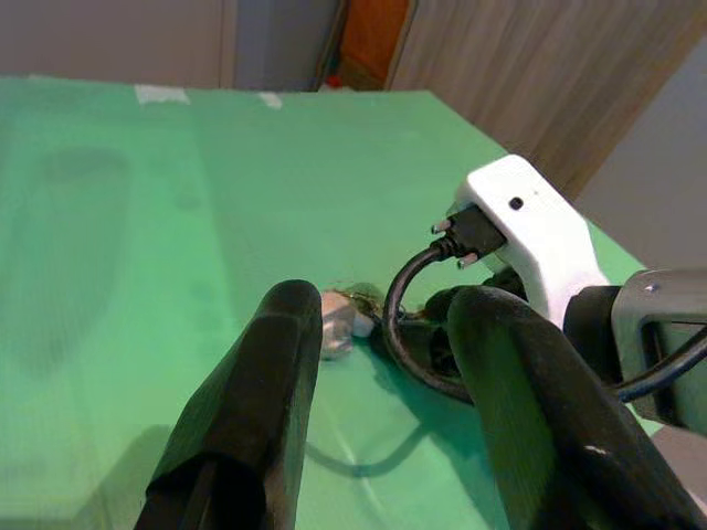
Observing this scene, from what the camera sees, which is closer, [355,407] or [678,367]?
[678,367]

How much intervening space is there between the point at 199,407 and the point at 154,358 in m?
0.17

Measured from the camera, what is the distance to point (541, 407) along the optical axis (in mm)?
63

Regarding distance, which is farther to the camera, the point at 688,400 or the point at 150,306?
the point at 150,306

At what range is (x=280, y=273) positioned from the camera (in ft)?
0.91

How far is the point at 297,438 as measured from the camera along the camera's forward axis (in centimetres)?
6.9

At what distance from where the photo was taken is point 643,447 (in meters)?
0.06

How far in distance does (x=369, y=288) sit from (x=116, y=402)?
15.4 cm

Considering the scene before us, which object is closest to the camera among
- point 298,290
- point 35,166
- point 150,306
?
point 298,290

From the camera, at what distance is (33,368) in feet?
0.63

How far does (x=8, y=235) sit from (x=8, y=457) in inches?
4.97

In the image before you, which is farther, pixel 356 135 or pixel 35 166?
pixel 356 135

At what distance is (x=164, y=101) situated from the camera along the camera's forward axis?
1.262ft

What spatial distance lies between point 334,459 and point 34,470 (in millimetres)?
117

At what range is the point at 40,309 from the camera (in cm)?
21.3

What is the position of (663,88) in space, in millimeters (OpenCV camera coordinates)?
(444, -258, 648)

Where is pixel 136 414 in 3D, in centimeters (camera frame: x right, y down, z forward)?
(-9.5, 6.3, 19.1)

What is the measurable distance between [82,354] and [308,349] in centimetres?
17.2

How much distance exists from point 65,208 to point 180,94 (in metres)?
0.18

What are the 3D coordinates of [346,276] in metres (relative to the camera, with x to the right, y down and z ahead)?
(-0.007, 0.007, 0.291)

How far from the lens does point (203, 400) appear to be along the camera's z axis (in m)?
0.06

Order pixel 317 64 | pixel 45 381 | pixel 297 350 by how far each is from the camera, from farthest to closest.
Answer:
pixel 317 64
pixel 45 381
pixel 297 350

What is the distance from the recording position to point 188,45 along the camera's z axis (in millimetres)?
863
